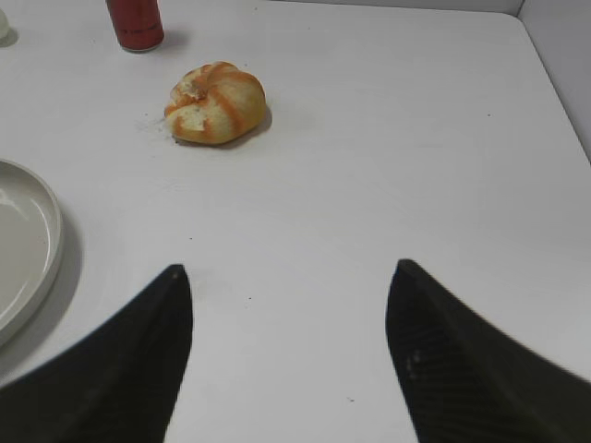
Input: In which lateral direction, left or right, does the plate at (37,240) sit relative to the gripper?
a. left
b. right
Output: a.
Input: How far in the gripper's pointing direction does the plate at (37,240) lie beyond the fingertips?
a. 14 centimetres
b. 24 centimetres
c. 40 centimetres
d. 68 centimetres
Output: b.
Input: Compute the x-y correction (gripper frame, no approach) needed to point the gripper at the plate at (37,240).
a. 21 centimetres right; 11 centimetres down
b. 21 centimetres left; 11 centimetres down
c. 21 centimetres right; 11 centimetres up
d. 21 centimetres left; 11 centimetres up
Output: b.
